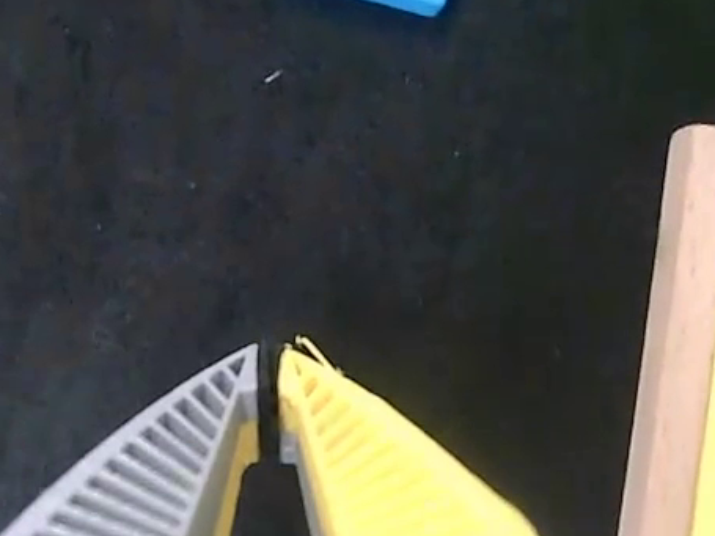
What distance is the spot at (146, 486) from the camera at? I need it in cm. Reply in plain English. 9.2 centimetres or so.
What distance is the spot at (524, 250) from the camera at? I need it in cm. Reply in plain English. 15.0 centimetres or so.
What distance is the spot at (638, 233) from the camera at? I need it in cm. Reply in plain English. 15.3 centimetres or so.
What distance is the spot at (126, 447) from the camera at? I need it in cm. Reply in plain English. 9.8 centimetres or so.
What distance is the spot at (32, 161) from the camera at? I need it in cm. Reply in plain English. 13.8 centimetres or so.
What distance is the spot at (539, 357) from the camera at? I need it in cm. Reply in plain English. 15.0 centimetres or so.
What depth would a depth sensor at the camera report for the spot at (376, 140)? I need it in cm. Reply in plain English. Looks like 14.6 centimetres.
